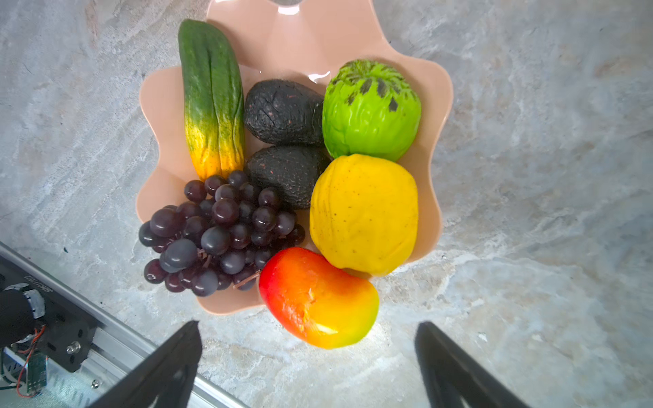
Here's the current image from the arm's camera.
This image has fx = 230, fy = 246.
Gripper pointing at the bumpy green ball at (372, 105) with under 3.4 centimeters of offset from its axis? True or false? false
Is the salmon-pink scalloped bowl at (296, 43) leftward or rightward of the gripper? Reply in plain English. Relative to my fingers, the salmon-pink scalloped bowl at (296, 43) is on my left.
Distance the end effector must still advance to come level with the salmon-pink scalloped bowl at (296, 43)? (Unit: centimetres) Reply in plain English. Measured along the approach axis, the fingertips are short of the salmon-pink scalloped bowl at (296, 43) by 17.7 centimeters.
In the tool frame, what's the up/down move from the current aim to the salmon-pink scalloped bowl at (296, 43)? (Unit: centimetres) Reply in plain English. In the eye-in-hand camera, the up/down gap between the gripper's aim and the salmon-pink scalloped bowl at (296, 43) is 11.6 centimeters up.
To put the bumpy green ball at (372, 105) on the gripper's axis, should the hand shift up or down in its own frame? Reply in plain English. To aim directly at the bumpy green ball at (372, 105), the end effector must shift, in its own frame, up.
